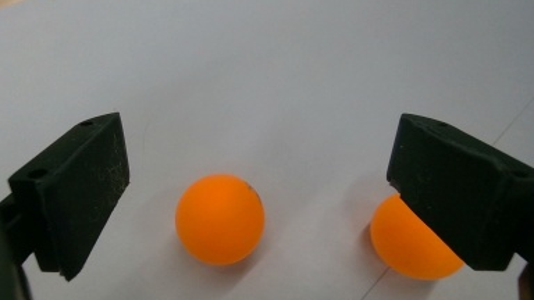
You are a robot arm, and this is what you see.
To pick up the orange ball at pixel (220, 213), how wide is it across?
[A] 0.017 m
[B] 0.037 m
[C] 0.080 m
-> [B]
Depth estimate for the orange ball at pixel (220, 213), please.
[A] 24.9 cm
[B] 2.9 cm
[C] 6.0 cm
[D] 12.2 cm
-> [D]
